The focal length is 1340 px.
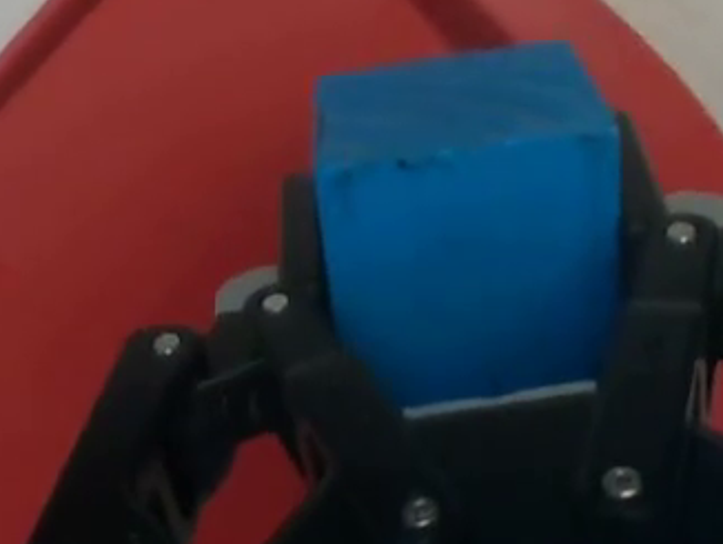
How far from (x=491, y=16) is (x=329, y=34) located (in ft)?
0.157

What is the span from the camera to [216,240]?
15.56 inches

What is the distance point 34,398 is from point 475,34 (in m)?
0.171

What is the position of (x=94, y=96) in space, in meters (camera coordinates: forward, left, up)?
(0.378, 0.075, 0.049)

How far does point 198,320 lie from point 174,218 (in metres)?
0.033

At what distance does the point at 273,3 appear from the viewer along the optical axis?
1.219 ft

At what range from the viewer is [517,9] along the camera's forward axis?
1.150 feet

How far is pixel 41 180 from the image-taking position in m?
0.385

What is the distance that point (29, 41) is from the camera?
36.1cm

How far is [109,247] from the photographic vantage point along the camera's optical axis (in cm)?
39.4

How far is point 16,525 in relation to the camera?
1.402ft

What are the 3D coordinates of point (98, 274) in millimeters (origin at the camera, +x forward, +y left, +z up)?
(397, 78, 0)

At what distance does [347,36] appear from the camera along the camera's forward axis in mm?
376

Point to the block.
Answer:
(469,216)
